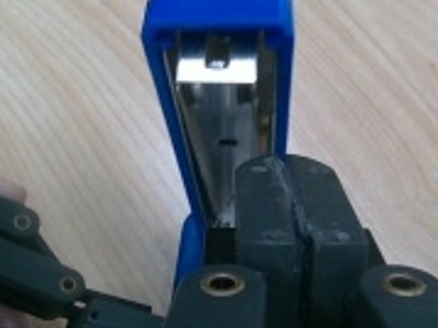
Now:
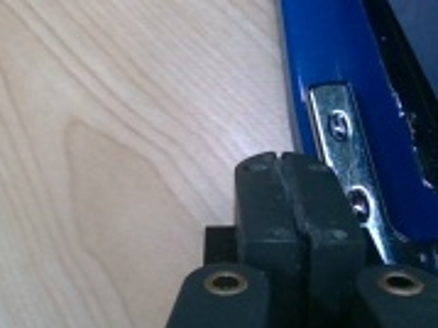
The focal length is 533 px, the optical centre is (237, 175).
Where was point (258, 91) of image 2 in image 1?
out of view
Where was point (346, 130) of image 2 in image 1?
out of view
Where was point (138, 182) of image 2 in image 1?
out of view
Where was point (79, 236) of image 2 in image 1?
out of view
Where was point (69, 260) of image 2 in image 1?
out of view
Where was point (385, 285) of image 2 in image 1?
on the gripper
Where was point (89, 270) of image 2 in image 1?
out of view
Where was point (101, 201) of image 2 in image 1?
out of view
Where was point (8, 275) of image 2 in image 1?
out of view
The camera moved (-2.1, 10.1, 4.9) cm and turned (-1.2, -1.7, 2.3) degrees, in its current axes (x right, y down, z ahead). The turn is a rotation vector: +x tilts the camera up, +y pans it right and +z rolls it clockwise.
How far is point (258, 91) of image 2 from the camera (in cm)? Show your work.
In image 1: out of view, so can't triangulate
Estimated depth ≈ 13.1 cm
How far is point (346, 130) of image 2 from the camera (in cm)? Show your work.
In image 1: out of view, so can't triangulate
Estimated depth ≈ 9.7 cm
